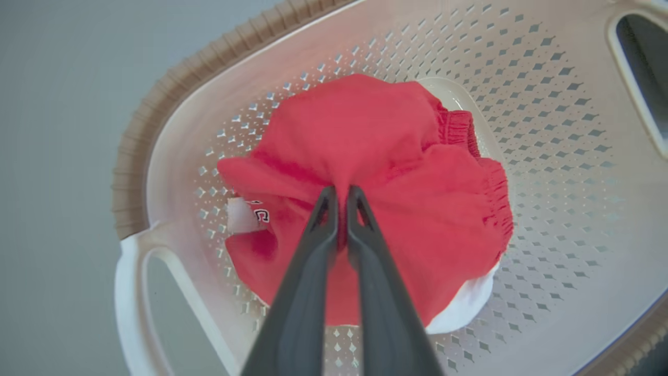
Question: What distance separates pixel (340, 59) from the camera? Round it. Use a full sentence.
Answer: From the viewpoint of this photo, pixel (340, 59) is 17 centimeters away.

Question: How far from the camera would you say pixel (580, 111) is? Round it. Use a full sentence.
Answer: The distance between the camera and pixel (580, 111) comes out to 17 centimeters.

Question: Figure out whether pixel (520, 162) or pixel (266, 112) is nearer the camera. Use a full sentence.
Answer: Of pixel (266, 112) and pixel (520, 162), nearest the camera position is pixel (266, 112).

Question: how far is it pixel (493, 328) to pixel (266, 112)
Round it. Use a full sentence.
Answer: The straight-line distance between pixel (493, 328) and pixel (266, 112) is 21 centimeters.

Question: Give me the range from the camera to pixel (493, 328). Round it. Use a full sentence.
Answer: Relative to the camera, pixel (493, 328) sits at a depth of 16 centimeters.

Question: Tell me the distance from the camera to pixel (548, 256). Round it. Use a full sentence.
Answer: Along the camera's viewing axis, pixel (548, 256) is 18 centimeters out.

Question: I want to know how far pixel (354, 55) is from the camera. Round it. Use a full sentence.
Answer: From the viewpoint of this photo, pixel (354, 55) is 17 centimeters away.

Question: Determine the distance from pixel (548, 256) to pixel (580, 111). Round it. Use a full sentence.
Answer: The actual distance between pixel (548, 256) and pixel (580, 111) is close to 11 centimeters.

